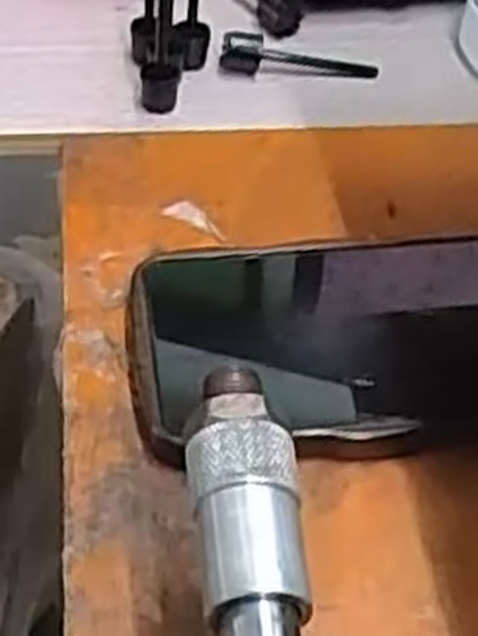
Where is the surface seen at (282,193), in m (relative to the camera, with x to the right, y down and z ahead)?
(0.015, -0.044, 0.400)

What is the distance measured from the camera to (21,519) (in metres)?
0.701

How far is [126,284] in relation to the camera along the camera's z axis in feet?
1.198

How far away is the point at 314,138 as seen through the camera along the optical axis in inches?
16.70

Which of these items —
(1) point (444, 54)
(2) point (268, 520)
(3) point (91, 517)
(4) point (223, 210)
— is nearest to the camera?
(2) point (268, 520)

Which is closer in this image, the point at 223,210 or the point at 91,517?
the point at 91,517

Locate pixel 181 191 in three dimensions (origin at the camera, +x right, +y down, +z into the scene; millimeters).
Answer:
(-21, -45, 396)

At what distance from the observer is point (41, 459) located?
0.700 m

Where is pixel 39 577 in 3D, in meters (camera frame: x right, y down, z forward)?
(-0.127, 0.165, 0.699)

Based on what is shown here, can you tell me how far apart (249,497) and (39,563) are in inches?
19.71

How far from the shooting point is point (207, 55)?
45.2cm

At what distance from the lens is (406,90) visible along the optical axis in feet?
1.515

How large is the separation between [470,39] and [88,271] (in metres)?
0.208

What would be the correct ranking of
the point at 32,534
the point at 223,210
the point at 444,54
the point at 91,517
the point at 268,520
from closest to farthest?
1. the point at 268,520
2. the point at 91,517
3. the point at 223,210
4. the point at 444,54
5. the point at 32,534

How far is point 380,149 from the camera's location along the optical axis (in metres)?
0.421

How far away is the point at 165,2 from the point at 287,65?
0.194 ft

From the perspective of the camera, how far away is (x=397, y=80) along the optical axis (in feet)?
1.515

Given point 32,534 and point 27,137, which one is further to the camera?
point 32,534

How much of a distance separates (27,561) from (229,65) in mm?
380

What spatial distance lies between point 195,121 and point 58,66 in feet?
0.214

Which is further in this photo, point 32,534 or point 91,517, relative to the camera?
point 32,534

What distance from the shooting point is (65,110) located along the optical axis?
43.0 centimetres

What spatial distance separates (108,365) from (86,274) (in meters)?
0.039
